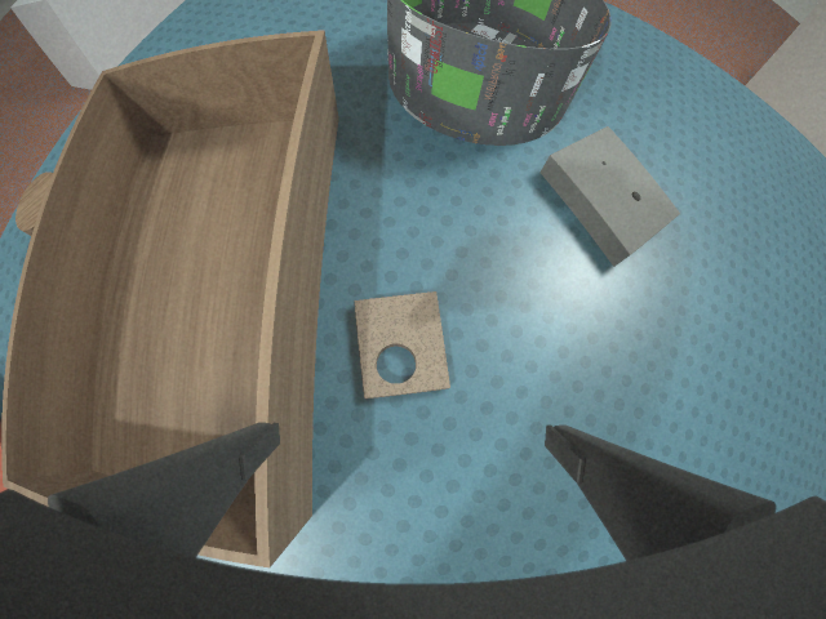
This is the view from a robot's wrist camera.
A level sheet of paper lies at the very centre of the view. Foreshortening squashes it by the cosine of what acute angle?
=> About 14°.
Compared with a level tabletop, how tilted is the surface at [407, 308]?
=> About 0°.
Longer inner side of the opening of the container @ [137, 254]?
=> About 33.6 cm.
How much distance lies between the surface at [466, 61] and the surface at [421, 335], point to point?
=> About 20.9 cm.
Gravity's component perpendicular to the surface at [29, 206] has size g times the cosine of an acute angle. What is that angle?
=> About 0°.
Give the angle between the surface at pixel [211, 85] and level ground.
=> About 90°.
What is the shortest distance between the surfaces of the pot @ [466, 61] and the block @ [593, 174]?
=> About 3.2 cm.
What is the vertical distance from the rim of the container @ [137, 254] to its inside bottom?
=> About 10.2 cm.
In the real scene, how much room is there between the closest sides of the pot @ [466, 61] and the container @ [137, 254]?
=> About 6.0 cm.
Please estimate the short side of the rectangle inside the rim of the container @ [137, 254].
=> About 20.1 cm.
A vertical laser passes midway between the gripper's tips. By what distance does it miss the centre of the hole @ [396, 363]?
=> About 4.4 cm.
